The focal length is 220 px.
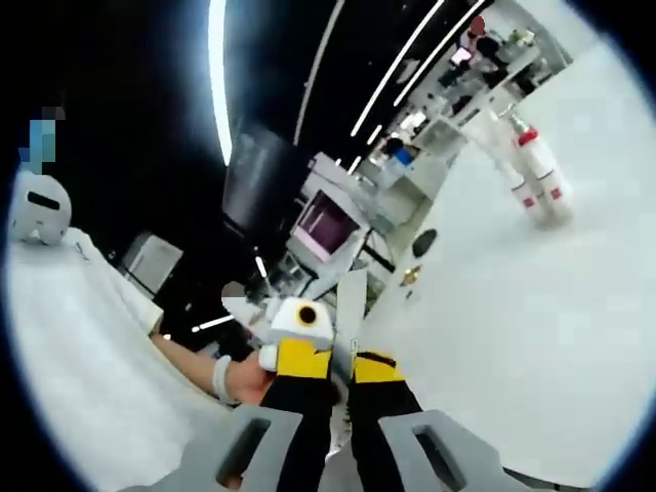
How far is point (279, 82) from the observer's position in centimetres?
210.6

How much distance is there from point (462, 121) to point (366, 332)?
2394 mm

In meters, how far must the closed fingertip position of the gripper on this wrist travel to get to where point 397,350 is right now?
0.290

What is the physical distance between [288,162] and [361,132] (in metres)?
4.347

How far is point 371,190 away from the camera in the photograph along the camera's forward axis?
4.002 meters

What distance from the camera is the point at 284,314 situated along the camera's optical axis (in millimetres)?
246

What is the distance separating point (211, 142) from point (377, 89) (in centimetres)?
340.5

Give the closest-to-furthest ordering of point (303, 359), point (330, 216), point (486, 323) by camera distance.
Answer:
point (303, 359) < point (486, 323) < point (330, 216)

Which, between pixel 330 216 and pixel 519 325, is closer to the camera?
pixel 519 325

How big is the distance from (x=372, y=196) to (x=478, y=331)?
3885 mm

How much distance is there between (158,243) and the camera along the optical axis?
80.50 inches

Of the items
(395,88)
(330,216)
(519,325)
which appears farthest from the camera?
(395,88)

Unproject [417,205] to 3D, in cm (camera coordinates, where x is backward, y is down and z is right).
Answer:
(-357.9, -88.9, 132.6)

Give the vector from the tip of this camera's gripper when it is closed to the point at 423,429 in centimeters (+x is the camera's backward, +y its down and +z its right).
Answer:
(7.8, 0.1, 1.5)

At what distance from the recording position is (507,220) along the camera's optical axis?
0.320 meters

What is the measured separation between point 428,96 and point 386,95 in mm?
913

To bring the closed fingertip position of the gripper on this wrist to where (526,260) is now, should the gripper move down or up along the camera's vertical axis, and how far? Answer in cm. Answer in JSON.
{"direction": "up", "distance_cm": 4.9}

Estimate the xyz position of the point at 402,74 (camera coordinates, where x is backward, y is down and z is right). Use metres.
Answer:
(-3.134, -3.705, 1.225)

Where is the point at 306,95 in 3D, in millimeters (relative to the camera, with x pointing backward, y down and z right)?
(-2589, -2417, -528)

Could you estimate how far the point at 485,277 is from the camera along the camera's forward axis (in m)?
0.297

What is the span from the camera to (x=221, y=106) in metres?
1.296

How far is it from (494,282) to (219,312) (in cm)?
464.9

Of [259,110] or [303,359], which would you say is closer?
[303,359]

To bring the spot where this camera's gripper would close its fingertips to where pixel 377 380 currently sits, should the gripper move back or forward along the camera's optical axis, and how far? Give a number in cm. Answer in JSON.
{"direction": "back", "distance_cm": 4.8}

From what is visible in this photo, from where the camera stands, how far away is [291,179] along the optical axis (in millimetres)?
722

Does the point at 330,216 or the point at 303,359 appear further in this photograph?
the point at 330,216

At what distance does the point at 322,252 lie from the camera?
3.327ft
